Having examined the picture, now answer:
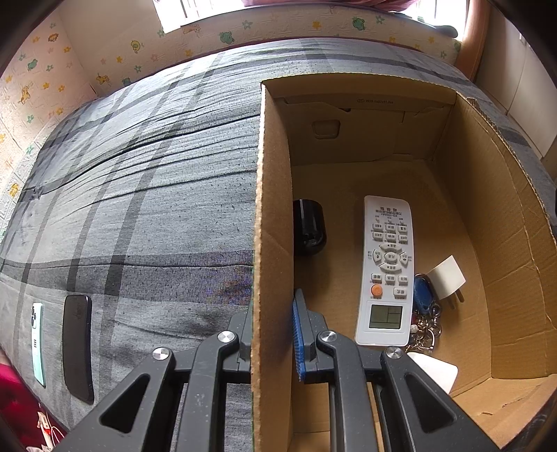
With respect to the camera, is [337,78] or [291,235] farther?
[337,78]

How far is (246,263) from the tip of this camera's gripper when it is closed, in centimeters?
7.4

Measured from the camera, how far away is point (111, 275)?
212 mm

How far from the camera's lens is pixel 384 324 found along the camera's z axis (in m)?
0.143

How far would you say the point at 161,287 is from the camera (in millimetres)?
199

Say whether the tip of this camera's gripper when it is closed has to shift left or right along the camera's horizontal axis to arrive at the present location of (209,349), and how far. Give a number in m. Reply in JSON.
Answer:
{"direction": "left", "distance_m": 0.024}

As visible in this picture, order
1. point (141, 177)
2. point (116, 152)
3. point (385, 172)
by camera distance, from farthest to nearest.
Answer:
point (116, 152)
point (141, 177)
point (385, 172)

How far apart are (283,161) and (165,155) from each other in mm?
269

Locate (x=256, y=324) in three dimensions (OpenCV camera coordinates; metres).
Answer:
(-0.006, 0.030, 0.071)

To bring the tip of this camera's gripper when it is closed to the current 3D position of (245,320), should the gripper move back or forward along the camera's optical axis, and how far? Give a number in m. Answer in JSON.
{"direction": "back", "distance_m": 0.041}

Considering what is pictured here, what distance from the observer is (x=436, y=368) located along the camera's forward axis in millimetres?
106

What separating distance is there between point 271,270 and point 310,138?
179 millimetres

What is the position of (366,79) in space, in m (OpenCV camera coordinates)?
(0.086, -0.151, 0.144)

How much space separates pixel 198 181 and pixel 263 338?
24.2 centimetres

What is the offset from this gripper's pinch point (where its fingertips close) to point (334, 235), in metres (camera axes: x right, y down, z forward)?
(0.057, -0.039, 0.069)

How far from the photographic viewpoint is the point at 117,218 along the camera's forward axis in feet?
0.839

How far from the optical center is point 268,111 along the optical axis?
0.456 ft

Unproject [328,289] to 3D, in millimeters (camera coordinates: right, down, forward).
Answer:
(46, 43, 178)

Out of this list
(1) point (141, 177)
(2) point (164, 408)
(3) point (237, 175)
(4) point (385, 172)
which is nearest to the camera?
(2) point (164, 408)

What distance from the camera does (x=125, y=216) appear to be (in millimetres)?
255

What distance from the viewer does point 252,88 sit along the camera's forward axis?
37.6cm

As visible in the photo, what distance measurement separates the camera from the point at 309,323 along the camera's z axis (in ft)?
0.290

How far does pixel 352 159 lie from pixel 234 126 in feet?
0.655

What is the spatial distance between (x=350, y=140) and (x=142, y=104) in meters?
0.622

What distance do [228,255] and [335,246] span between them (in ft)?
0.338

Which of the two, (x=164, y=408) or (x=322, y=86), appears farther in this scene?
(x=322, y=86)
